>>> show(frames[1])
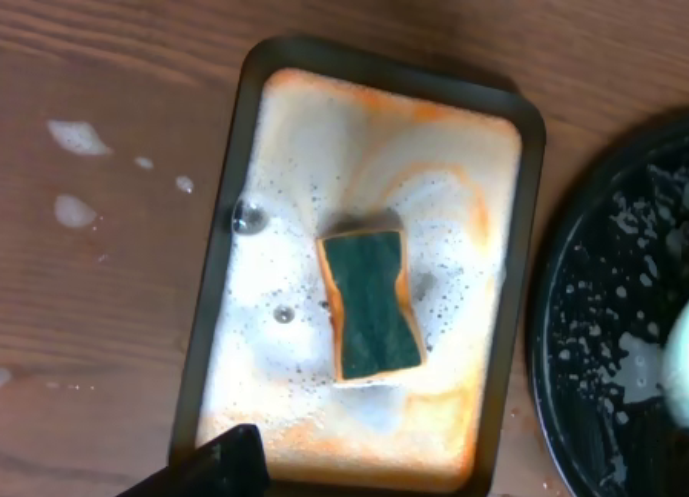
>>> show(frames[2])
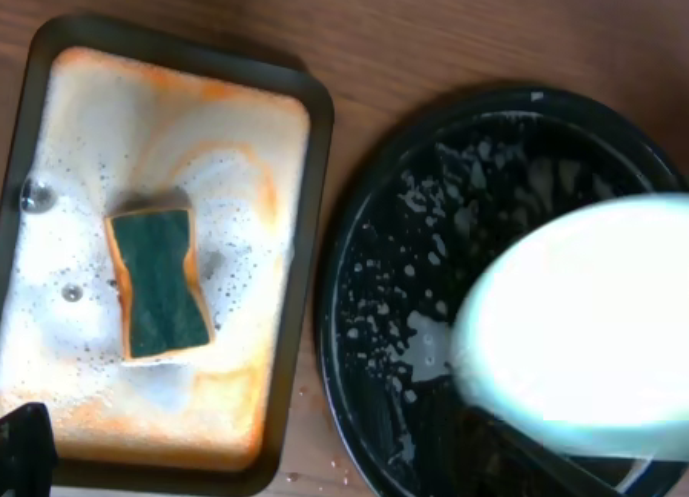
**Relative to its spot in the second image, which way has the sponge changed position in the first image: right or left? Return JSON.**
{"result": "right"}

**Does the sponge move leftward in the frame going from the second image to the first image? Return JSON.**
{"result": "no"}

